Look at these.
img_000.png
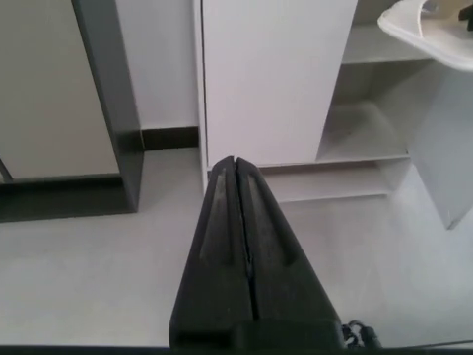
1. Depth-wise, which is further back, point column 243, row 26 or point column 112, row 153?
point column 112, row 153
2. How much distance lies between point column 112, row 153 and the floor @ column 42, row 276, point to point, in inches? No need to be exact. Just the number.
12
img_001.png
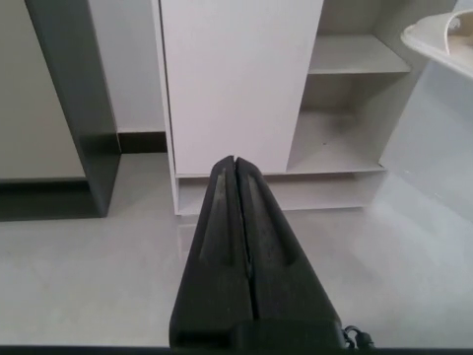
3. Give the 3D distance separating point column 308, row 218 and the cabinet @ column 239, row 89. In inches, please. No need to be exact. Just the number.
16
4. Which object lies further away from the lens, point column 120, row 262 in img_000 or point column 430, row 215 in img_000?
point column 430, row 215 in img_000
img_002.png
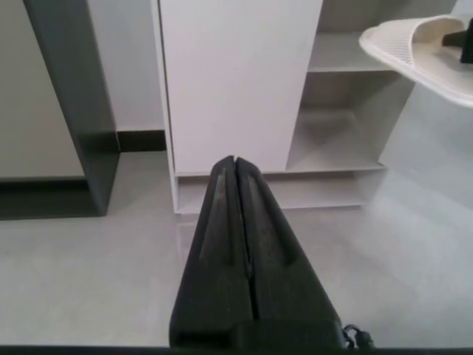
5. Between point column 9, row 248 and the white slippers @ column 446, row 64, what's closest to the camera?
white slippers @ column 446, row 64
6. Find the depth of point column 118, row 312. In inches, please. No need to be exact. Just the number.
23
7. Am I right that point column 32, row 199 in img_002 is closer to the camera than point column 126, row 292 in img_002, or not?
no
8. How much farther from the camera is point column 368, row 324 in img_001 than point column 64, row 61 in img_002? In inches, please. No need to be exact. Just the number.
4
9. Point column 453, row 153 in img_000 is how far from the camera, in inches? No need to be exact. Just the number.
25
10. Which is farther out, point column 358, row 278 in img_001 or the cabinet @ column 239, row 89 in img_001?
point column 358, row 278 in img_001
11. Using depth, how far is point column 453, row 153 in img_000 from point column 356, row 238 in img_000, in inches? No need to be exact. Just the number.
10
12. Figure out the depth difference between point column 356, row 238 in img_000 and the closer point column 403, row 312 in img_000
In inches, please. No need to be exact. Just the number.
5
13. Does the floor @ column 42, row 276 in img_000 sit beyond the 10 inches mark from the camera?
yes
